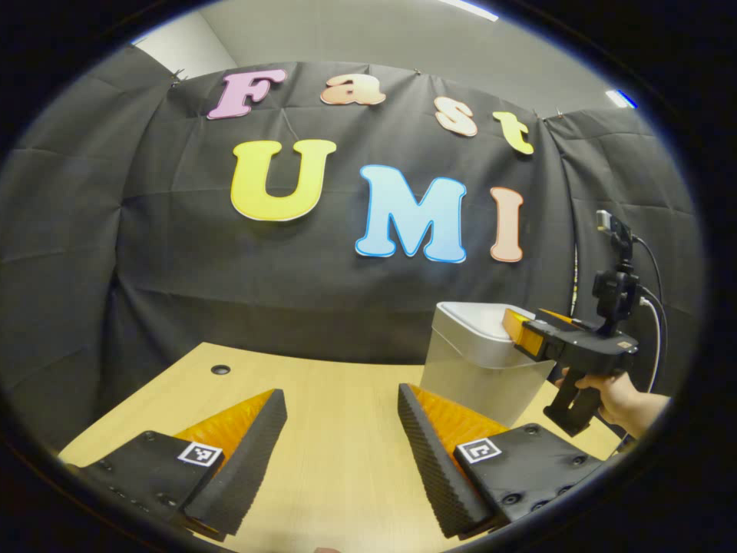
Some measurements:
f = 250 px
(1) between pixel 494,288 and pixel 262,203 which is further from camera
Solution: pixel 494,288
(2) How far is pixel 521,175 from where the picture was taken? Answer in inches.
Solution: 29.7
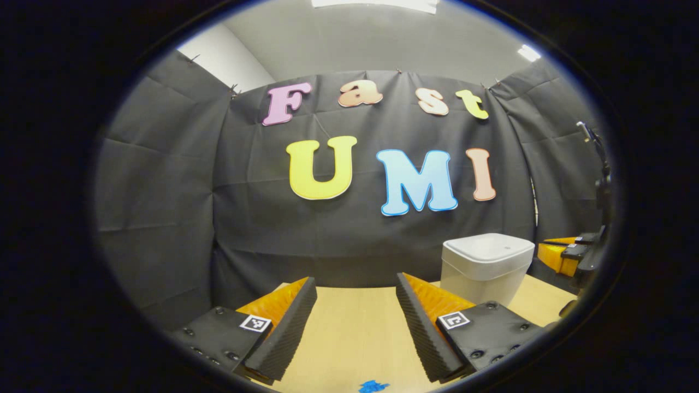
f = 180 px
(3) How far is pixel 304,253 from where the picture was taken? Answer in inches.
Solution: 25.9
